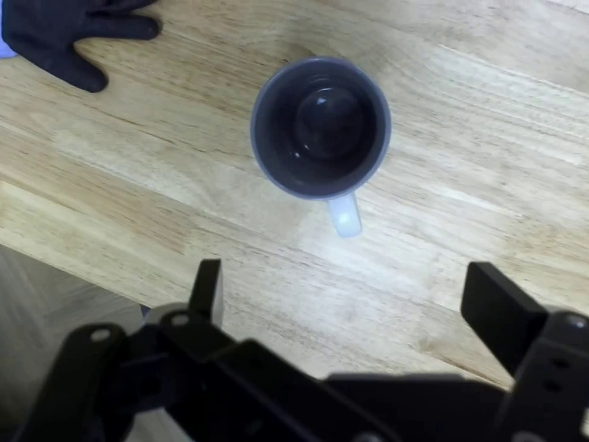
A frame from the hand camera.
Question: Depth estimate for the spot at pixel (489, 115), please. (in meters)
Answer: I'd estimate 0.376 m.

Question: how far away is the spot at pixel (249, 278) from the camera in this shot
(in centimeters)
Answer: It's about 44.1 cm away.

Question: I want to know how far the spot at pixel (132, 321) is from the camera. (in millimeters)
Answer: About 1291 mm from the camera.

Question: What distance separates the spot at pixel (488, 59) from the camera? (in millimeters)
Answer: It's about 366 mm away.

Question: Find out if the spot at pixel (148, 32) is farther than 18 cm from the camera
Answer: yes

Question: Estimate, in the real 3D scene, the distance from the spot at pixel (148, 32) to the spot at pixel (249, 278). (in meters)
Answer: My estimate is 0.241 m.

